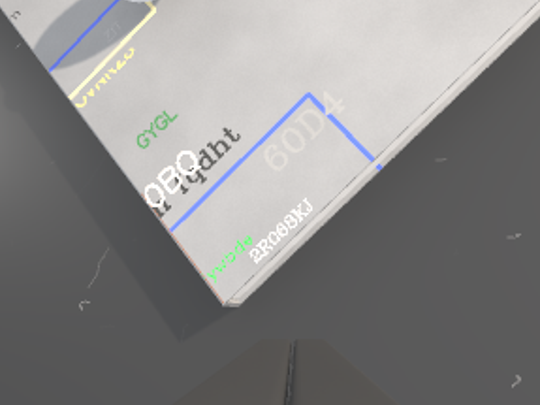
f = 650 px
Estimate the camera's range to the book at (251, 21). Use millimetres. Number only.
253

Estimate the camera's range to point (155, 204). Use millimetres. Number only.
253

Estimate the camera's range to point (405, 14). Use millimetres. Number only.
229

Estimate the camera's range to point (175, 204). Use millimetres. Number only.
250

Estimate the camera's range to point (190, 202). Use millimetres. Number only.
248

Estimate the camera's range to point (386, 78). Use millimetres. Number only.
227

